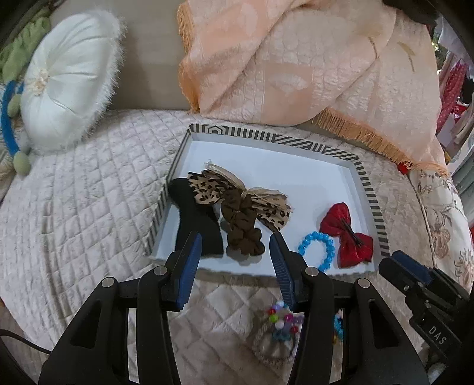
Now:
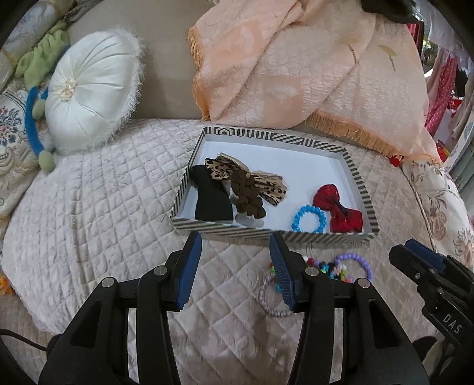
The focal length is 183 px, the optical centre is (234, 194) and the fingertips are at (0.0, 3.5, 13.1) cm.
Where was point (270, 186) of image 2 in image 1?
[271, 208]
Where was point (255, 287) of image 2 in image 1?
[249, 335]
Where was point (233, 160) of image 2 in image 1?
[225, 174]
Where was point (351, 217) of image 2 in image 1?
[362, 245]
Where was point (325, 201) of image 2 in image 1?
[335, 226]
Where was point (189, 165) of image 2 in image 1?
[169, 177]
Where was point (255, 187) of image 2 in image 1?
[252, 209]
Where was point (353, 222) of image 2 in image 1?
[363, 251]
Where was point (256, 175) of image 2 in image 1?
[253, 195]
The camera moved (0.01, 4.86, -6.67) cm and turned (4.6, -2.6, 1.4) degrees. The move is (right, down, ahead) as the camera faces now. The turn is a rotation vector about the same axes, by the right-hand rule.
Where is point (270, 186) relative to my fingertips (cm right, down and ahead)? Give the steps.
Same point in image 1: (271, 208)
Lens distortion: small
Corrected for the turn = (271, 208) rotated by (-4.6, 2.6, -1.4) degrees = (281, 222)
Parallax in y = 222 - 186 = 36 px
Pixels from centre = 222 - 194 = 28 px
Depth = (focal length * move down - pixels from centre * move ahead) / parallax = (183 * 4.86 - 28 * (-6.67)) / 36 = (889.38 - (-186.76)) / 36 = 1076.14 / 36 = 29.9 cm
Right of the camera = (x - centre x) * depth / focal length = (270 - 234) * 29.9 / 183 = 5.9 cm
Down from the camera = (y - centre y) * depth / focal length = (186 - 194) * 29.9 / 183 = -1.3 cm
From the fingertips = (right, down, depth) - fingertips = (5.9, -1.3, 29.9) - (0.0, 3.5, 13.1) = (5.9, -4.8, 16.8) cm
If I closed now, would that point be between the fingertips? no
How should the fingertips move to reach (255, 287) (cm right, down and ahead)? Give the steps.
Same point in image 1: (249, 335)
Lens distortion: too large to triangulate
Depth ~ 20.9 cm
Right of the camera ~ 2.7 cm
Down from the camera ~ 11.8 cm
From the fingertips = (right, down, depth) - fingertips = (2.7, 11.8, 20.9) - (0.0, 3.5, 13.1) = (2.7, 8.3, 7.8) cm
If I closed now, would that point be between the fingertips? no
